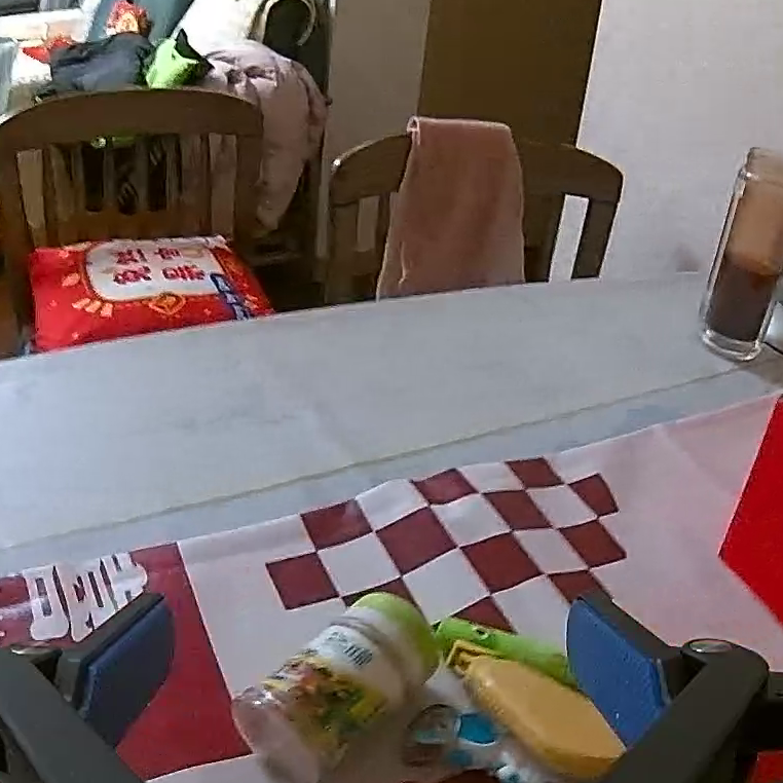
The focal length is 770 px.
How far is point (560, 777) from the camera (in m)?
0.262
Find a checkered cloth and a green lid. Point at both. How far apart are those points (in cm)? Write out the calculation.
Checkered cloth: at (496, 545), depth ~ 38.7 cm
Green lid: at (411, 624), depth ~ 30.1 cm
Offset across the image ~ 5.1 cm
Depth offset = 38.7 - 30.1 = 8.6 cm
Straight-line distance = sqrt(offset across the image**2 + depth offset**2) = sqrt(5.1**2 + 8.6**2) = 10.0 cm
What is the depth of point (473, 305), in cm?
63.6
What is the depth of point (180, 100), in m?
1.136
